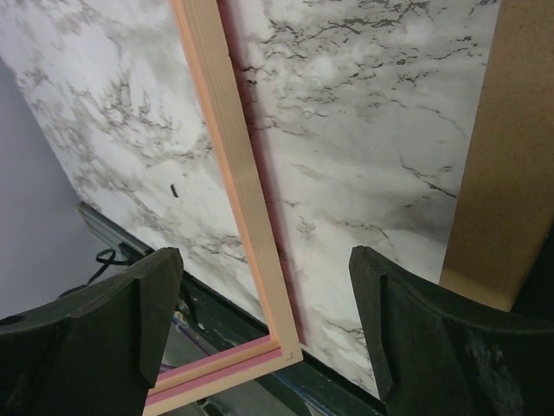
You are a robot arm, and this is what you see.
Determine whether the point at (317, 28) is positioned farther from the camera than the point at (409, 396). (yes/no)

Yes

Determine whether the point at (344, 178) is positioned farther from the camera than the point at (96, 269). (yes/no)

No

Determine whether the point at (228, 138) is positioned farther from the camera than the point at (455, 224). (yes/no)

Yes

How far does the camera sit from the point at (60, 285)? A rough figure will do. Reply in plain English.

Relative to the camera, the point at (60, 285) sits at a depth of 71 cm.

Estimate how far the point at (317, 28) lies from the point at (228, 138) in the physical scene. A rough figure will do. Reply in plain English.

The segment joining the point at (228, 138) and the point at (317, 28) has a length of 7 cm.

